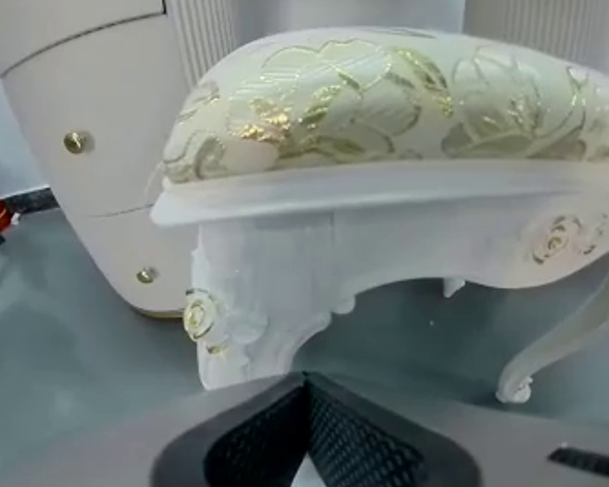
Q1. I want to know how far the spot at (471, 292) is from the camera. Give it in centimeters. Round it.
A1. That's 49 cm.

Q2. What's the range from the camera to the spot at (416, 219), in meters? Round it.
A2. 0.10 m, roughly.

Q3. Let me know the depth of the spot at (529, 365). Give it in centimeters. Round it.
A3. 31 cm or so.

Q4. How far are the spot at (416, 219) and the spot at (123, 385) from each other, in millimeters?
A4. Around 558 mm.

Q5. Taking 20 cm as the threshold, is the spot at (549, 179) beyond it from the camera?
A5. Nope.

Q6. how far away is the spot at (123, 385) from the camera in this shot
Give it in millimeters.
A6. It's 416 mm away.

